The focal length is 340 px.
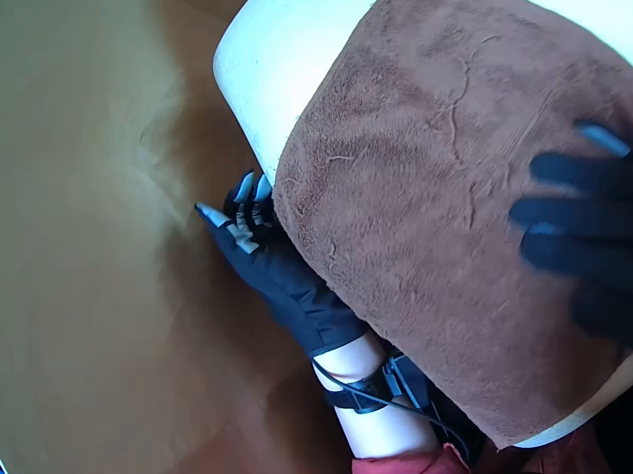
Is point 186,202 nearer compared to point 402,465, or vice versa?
point 402,465

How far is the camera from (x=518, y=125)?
0.158 meters

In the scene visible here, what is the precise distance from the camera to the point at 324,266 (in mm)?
262

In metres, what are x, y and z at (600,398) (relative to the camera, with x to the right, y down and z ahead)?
(0.193, 0.122, 0.155)

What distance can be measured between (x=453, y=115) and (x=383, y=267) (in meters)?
0.109

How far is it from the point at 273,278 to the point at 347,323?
0.075m

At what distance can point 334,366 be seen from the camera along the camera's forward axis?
29.4cm

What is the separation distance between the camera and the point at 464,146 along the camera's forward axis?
0.586 ft

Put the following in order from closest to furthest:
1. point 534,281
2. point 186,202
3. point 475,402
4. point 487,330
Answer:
point 534,281, point 487,330, point 475,402, point 186,202

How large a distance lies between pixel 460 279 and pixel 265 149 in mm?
189

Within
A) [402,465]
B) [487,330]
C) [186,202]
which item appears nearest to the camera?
[487,330]

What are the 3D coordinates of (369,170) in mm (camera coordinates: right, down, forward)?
(34, -44, 215)

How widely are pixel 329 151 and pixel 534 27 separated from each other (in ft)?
0.520

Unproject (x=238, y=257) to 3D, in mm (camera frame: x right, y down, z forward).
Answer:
(-68, 17, 282)

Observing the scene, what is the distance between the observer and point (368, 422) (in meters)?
0.287

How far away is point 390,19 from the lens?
0.634ft

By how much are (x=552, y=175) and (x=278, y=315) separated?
252mm

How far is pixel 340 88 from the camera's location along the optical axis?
21.8 cm

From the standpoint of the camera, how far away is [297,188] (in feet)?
0.818

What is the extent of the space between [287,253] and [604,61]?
0.898ft

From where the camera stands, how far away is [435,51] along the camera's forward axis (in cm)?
17.9

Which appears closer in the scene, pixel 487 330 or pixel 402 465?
pixel 487 330

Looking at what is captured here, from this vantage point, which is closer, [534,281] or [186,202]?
[534,281]
